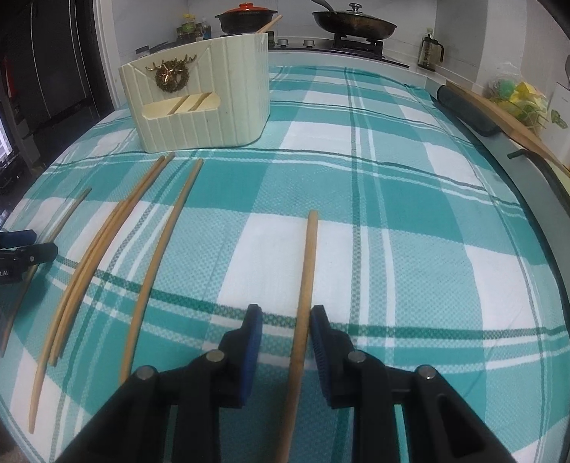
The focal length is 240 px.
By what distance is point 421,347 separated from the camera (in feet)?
0.344

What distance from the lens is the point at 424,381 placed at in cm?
5.7

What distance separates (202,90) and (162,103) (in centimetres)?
4.9

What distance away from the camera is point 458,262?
5.56 inches

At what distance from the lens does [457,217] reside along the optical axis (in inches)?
6.78

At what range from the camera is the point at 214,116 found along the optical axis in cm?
21.2

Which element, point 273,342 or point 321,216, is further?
point 321,216

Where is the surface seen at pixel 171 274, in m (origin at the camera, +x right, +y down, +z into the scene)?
(-0.074, 0.027, 0.138)

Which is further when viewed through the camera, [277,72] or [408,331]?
[277,72]

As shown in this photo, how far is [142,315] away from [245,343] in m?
0.079

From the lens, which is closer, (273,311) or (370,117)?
(273,311)

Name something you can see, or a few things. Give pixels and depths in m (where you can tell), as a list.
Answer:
- lighter chopstick (308, 260): 0.145 m
- cream ribbed holder (212, 99): 0.198 m
- red-lidded pot (247, 18)
- frying pan (353, 22)
- wooden board (506, 119)

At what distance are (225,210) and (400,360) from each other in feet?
0.512

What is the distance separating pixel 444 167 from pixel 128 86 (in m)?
0.371

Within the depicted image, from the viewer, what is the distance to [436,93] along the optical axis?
438mm

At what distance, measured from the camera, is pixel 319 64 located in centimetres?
53.6

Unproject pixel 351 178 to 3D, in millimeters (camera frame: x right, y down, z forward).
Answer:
(59, -48, 202)

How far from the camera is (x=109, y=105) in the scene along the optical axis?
605mm
